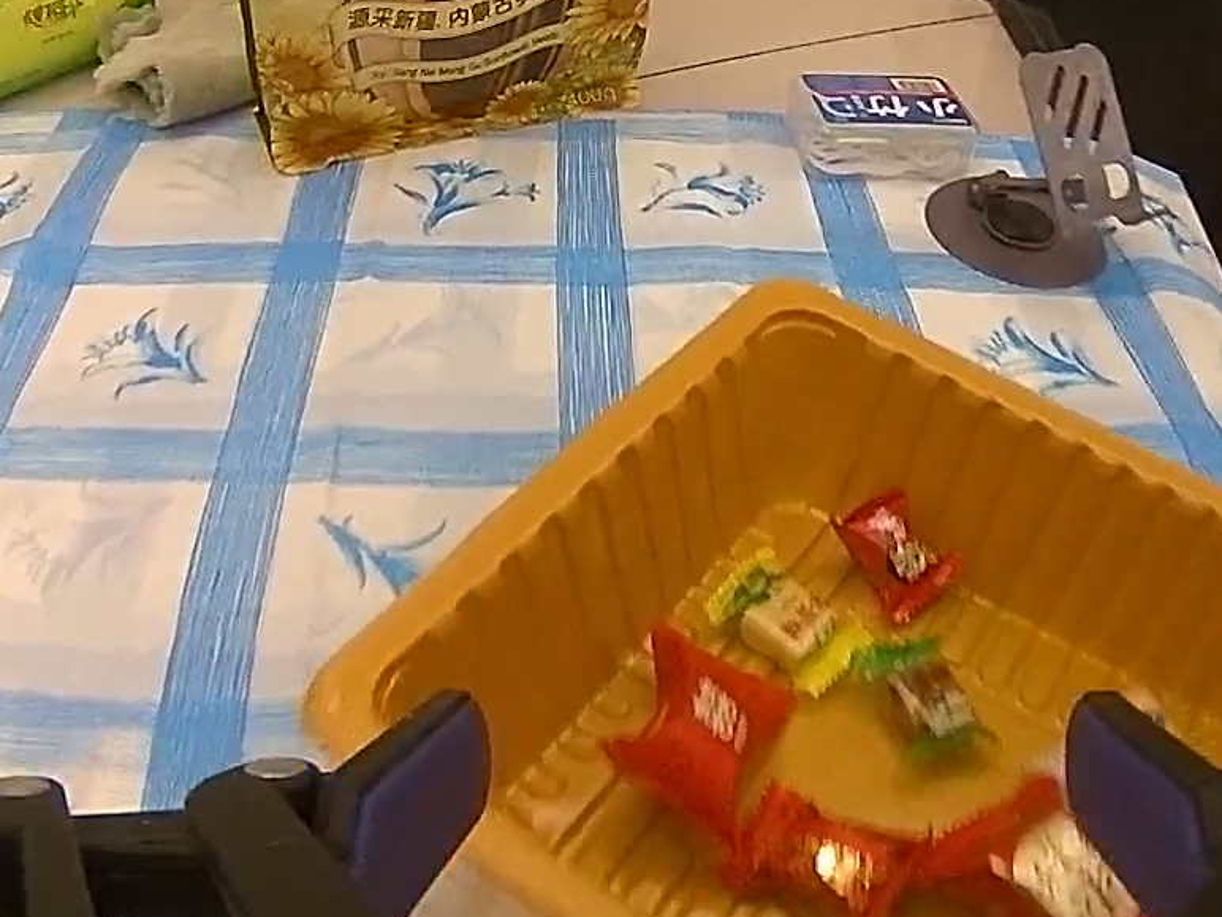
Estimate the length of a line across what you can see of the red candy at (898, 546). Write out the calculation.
Real size ≈ 3.8 cm
Edge pixels: (870, 500), (932, 602)
Size in pixels = sqrt((932 - 870)^2 + (602 - 500)^2) = 119 px
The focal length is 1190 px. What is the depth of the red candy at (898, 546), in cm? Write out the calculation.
Distance = focal length * real size / size in pixels = 1190 * 3.8 / 119 = 38.0 cm
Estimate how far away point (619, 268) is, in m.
0.49
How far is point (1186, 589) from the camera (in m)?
0.35
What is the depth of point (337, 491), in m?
0.38
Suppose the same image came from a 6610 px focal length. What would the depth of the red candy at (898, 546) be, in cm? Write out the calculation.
Distance = focal length * real size / size in pixels = 6610 * 3.8 / 119 = 211.1 cm
